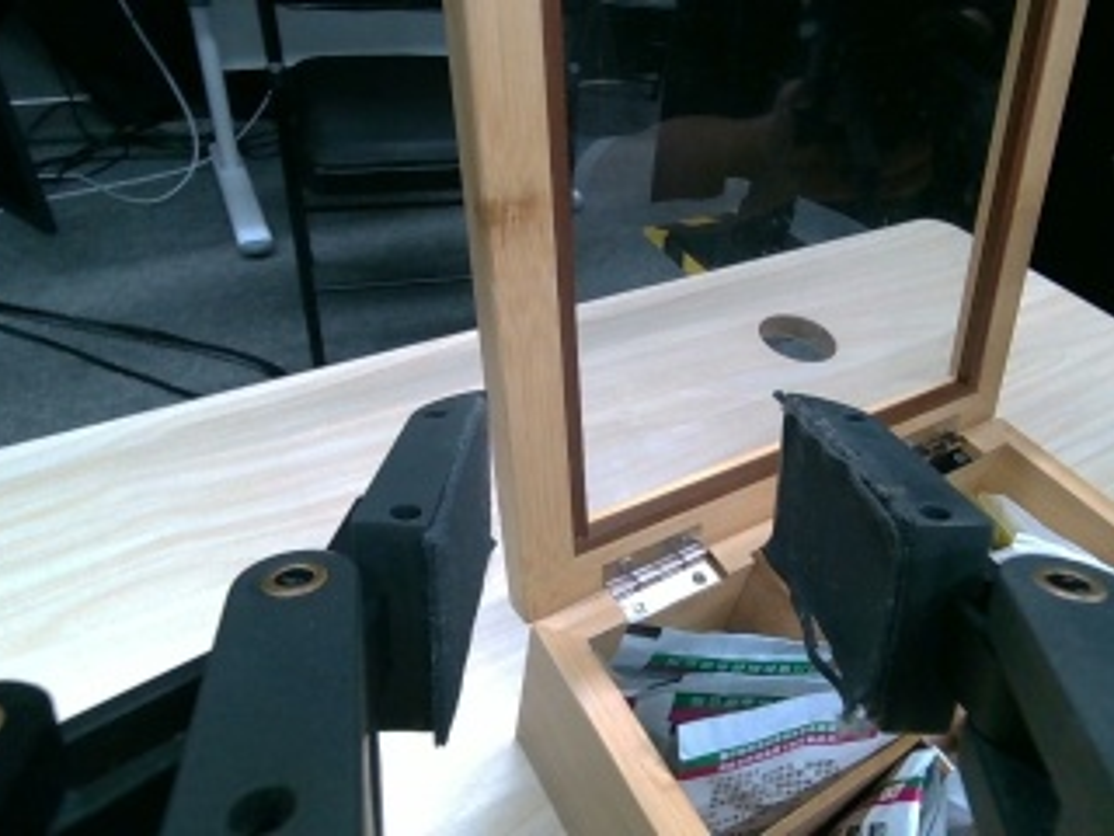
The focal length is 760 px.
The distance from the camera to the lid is 21cm.
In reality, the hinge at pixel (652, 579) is 2cm wide.
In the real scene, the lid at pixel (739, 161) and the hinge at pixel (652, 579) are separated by 13cm, point to point.
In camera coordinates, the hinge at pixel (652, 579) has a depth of 24cm.
